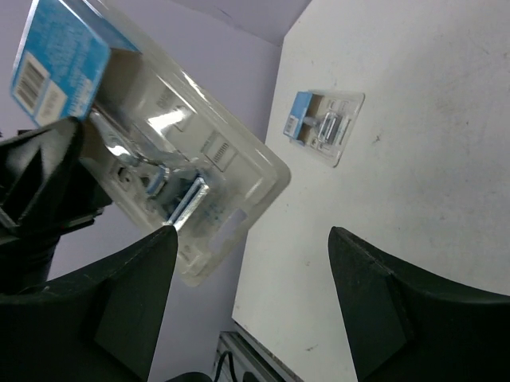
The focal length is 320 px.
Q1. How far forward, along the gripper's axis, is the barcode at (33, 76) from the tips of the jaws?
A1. 10.1 cm

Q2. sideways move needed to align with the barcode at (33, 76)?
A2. 13.8 cm left

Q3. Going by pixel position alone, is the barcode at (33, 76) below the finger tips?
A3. no

